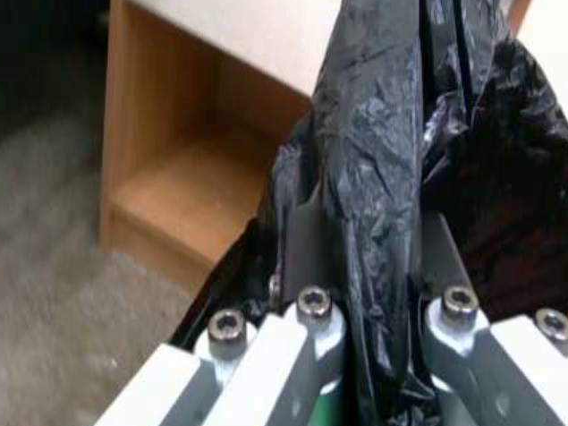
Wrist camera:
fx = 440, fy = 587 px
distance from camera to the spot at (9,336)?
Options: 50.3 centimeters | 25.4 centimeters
50.3 centimeters
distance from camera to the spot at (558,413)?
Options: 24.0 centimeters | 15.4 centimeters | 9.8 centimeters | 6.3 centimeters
6.3 centimeters
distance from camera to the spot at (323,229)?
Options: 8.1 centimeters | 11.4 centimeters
11.4 centimeters
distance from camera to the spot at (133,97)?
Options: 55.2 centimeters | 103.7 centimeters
55.2 centimeters
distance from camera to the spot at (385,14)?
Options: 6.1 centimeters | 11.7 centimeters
11.7 centimeters
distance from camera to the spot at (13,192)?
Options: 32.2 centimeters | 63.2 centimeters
63.2 centimeters
